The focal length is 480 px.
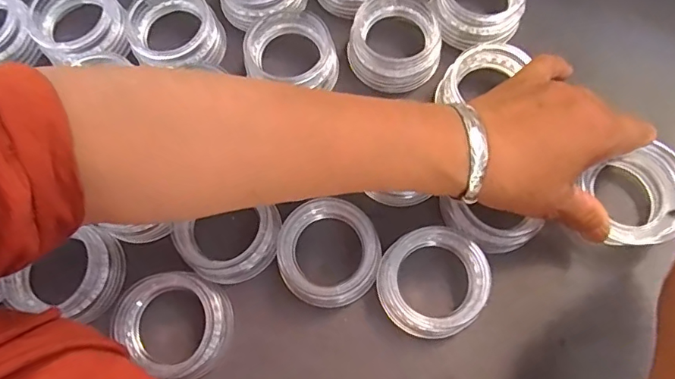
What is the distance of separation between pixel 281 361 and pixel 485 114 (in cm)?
19.5

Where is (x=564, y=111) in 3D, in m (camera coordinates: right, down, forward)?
(0.120, -0.042, 0.256)

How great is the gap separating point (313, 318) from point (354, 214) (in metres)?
0.073

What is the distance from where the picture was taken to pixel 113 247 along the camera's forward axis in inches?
12.78

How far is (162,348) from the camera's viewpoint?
1.019 feet

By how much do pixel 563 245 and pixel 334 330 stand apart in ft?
0.530

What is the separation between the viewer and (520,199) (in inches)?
10.03

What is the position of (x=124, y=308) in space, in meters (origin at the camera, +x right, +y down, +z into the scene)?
(-0.132, 0.073, 0.299)

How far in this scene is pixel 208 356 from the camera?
293mm

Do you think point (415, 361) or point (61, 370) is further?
point (415, 361)

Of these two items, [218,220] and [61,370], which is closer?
[61,370]

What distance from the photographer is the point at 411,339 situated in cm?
30.6

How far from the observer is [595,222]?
0.929 ft

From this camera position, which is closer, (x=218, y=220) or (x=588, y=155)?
(x=588, y=155)

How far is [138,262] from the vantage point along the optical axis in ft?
1.104

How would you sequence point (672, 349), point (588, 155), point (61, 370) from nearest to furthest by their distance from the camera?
point (672, 349) < point (61, 370) < point (588, 155)

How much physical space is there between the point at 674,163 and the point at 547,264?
0.100m

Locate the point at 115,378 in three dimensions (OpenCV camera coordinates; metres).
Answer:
(-0.112, 0.095, 0.243)

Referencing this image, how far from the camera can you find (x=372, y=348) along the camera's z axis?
1.000 ft

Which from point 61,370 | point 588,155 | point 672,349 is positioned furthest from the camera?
point 588,155

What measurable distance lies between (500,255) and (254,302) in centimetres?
16.6

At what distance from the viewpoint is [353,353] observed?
1.001 feet

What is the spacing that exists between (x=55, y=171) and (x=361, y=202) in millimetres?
184
